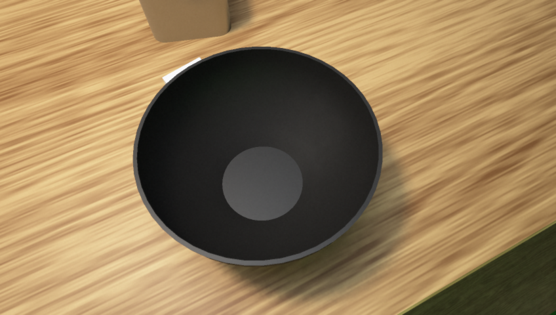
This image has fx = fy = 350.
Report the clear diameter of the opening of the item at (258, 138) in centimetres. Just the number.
17

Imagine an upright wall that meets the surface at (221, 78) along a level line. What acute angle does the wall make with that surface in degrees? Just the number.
21

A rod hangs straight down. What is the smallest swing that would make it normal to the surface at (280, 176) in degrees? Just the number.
0

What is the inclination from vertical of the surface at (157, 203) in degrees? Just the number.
16

